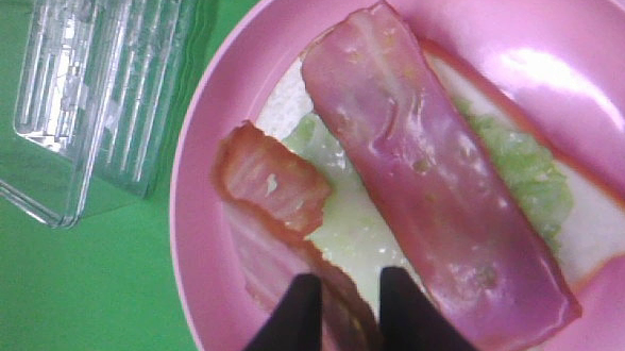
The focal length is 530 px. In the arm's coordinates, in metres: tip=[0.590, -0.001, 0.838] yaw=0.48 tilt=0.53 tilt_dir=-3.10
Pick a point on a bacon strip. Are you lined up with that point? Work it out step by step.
Bacon strip: at (487, 270)
Spot straight below the gripper: (431, 236)
Offset right in the picture ≈ 0.019 m
Offset up in the picture ≈ -0.009 m
Picture right, in the arm's axes = (cos(yaw), sin(yaw)) = (cos(0.48), sin(0.48)) = (0.887, 0.462)
Picture up, in the arm's axes = (-sin(yaw), cos(yaw)) = (-0.462, 0.887)
Move = offset right * picture right + offset up * picture up = 0.019 * (0.887, 0.462) + (-0.009) * (-0.462, 0.887) = (0.021, 0.001) m
Target = tip + move = (0.590, -0.001) + (0.021, 0.001) = (0.611, 0.000) m
Distance to move = sqrt(0.021^2 + 0.001^2) = 0.021 m
Lined up (within 0.02 m)? 0.021 >= 0.02, so no
